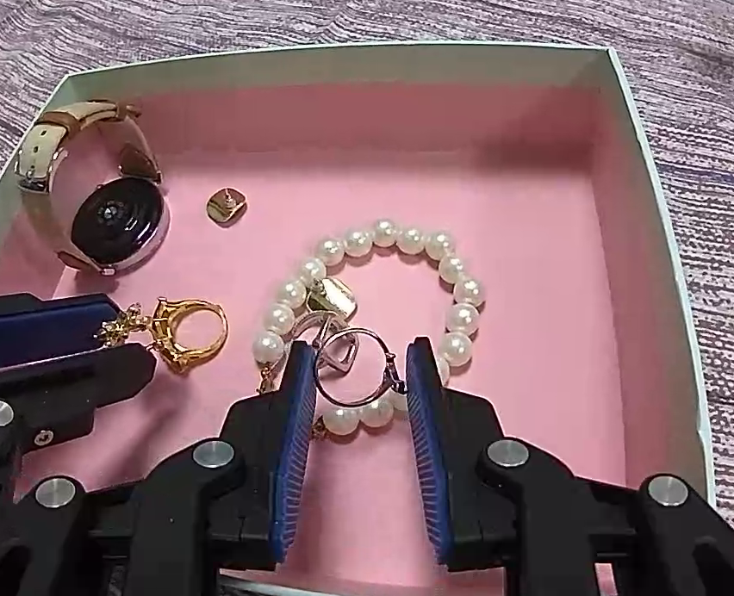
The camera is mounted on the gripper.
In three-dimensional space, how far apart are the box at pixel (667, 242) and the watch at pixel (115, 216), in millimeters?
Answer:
175
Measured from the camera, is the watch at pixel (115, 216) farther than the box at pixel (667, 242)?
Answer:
yes
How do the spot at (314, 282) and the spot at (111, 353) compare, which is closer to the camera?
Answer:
spot at (111, 353)
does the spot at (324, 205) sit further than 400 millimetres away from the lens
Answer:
no
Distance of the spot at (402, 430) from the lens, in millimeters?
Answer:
141
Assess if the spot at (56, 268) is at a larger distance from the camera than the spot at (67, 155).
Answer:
yes
